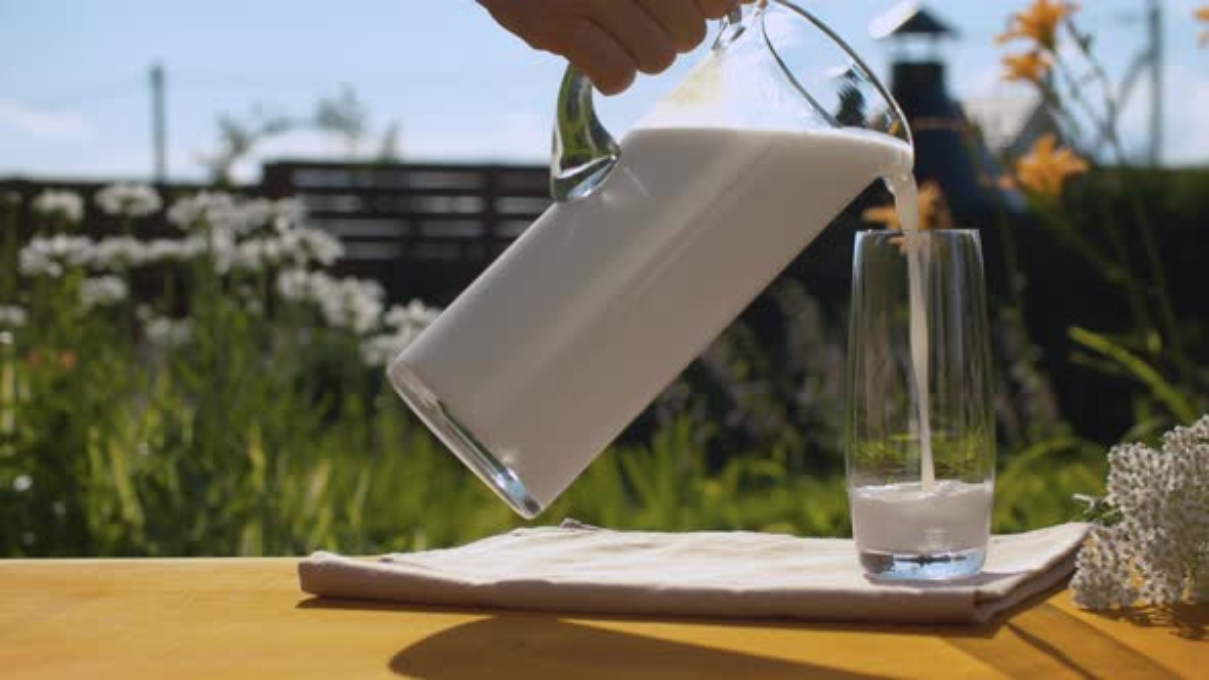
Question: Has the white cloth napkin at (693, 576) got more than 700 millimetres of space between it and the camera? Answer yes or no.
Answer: Yes.

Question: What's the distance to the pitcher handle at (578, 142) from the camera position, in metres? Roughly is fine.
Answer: 1.08

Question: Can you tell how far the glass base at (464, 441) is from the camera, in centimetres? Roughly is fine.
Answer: 104

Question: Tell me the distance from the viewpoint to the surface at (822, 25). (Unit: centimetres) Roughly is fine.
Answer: 107

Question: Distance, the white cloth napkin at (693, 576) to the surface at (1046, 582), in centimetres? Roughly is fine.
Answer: 15

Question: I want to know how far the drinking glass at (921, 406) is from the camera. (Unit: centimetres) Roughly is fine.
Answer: 105

